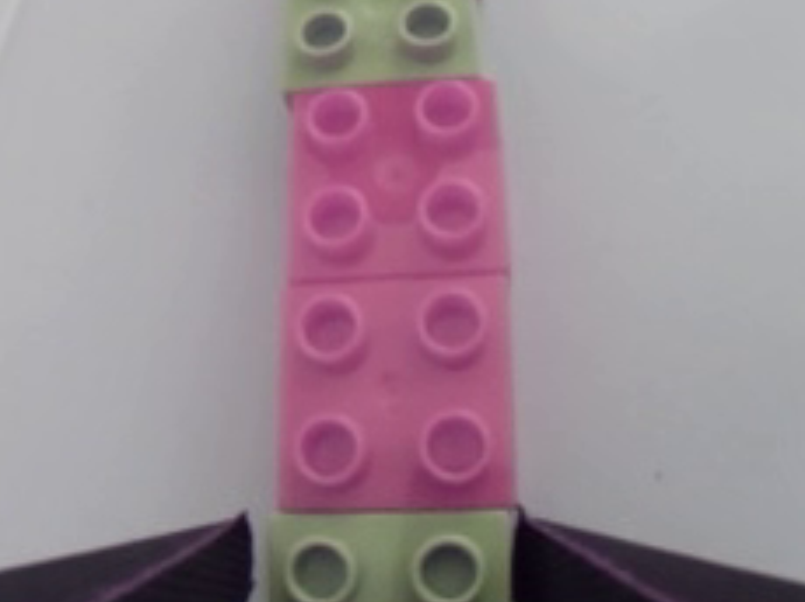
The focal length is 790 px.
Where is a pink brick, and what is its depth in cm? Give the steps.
Pixel: (393, 341)
Edges: (389, 281), (397, 509)
Size in pixels = √((397 - 389)² + (509 - 281)²) = 228 px
Real size ≈ 3.2 cm
Depth = focal length · real size / size in pixels = 790 · 3.2 / 228 = 11.1 cm
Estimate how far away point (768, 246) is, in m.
0.122
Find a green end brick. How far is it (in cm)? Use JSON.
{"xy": [386, 582], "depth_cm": 10.0}
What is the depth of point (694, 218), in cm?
12.5
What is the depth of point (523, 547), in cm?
10.0
